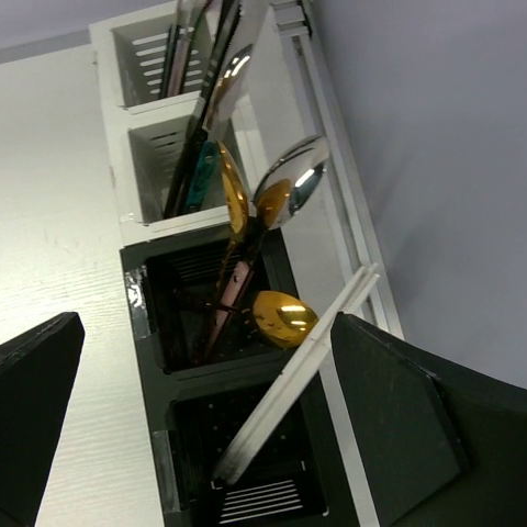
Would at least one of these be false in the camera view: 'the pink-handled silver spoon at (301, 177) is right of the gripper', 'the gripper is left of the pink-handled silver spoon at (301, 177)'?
no

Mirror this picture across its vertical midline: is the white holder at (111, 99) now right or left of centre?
right

